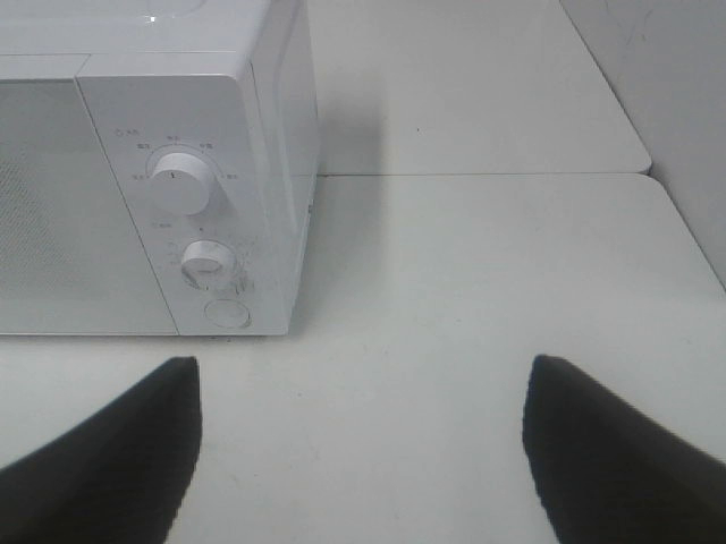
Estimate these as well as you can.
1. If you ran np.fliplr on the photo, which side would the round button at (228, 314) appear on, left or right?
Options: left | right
right
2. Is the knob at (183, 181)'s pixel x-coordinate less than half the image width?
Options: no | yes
yes
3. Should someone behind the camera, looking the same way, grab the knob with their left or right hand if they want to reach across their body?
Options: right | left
right
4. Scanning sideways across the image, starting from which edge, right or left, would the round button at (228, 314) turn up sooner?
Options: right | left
left
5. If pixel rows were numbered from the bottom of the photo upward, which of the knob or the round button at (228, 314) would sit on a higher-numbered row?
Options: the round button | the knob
the knob
